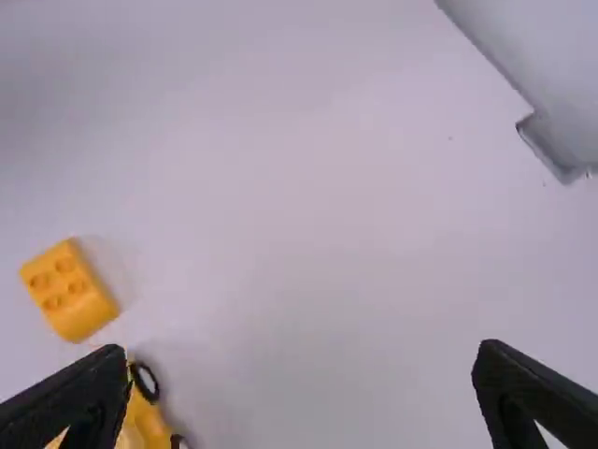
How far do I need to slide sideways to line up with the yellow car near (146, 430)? Approximately 8.5 centimeters to the left.
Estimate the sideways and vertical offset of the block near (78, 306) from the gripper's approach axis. It's 13.4 centimeters to the left and 6.4 centimeters down.
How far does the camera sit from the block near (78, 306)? Roughly 21.7 centimeters.
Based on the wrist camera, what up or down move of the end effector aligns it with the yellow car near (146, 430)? Jog 11.3 centimeters down.
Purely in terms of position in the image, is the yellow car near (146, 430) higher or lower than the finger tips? The yellow car near (146, 430) is lower in the image.
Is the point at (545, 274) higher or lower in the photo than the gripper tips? The point at (545, 274) is higher in the photo.
